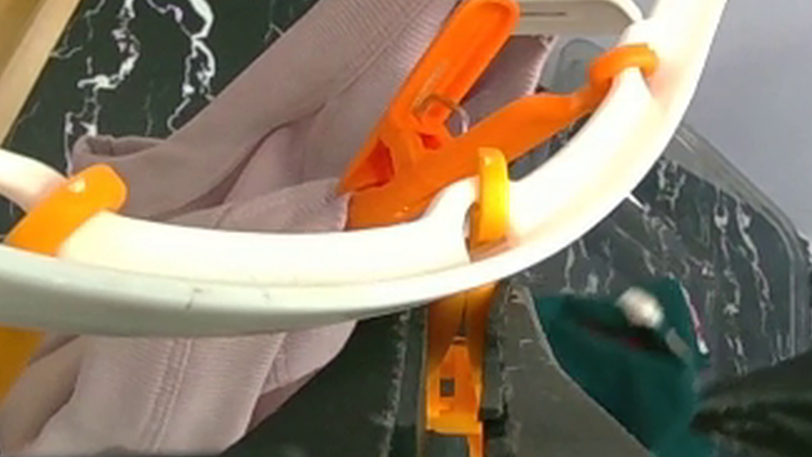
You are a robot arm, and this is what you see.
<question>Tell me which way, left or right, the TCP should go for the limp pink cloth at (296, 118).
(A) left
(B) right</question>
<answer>A</answer>
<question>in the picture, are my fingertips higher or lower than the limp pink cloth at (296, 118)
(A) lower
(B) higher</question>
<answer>A</answer>
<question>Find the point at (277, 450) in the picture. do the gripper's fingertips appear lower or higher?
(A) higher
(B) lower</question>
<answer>A</answer>
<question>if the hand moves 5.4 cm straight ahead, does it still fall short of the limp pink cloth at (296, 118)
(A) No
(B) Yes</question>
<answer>B</answer>
